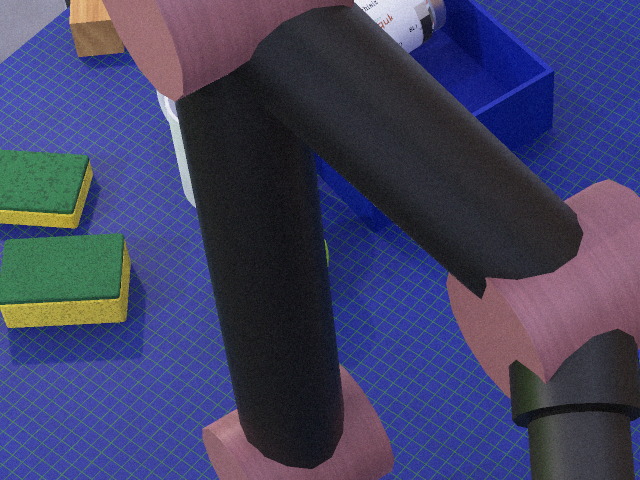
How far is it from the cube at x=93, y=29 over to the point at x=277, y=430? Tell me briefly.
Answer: roughly 0.66 meters
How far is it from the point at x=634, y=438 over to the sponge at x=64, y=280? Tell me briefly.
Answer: roughly 0.49 meters
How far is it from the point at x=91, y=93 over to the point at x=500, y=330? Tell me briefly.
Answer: roughly 0.82 meters
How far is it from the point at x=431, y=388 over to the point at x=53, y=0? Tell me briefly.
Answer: roughly 1.65 meters
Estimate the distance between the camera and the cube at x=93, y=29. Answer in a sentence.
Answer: That's 1.72 meters.
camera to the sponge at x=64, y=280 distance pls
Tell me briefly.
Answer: Looks like 1.52 meters.
